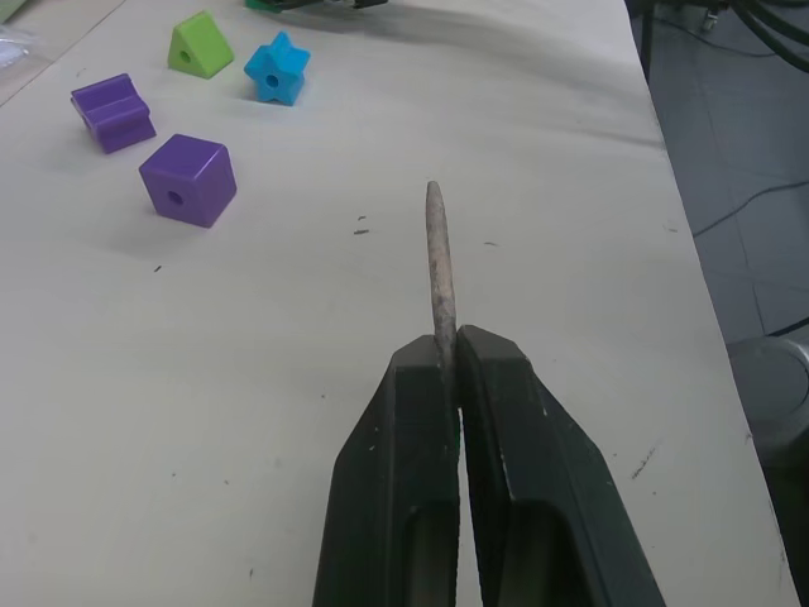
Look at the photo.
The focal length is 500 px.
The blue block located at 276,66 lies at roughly 11.3 inches from the camera.
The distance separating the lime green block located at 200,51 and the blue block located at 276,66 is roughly 2.6 inches.
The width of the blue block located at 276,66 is 1.3 inches.
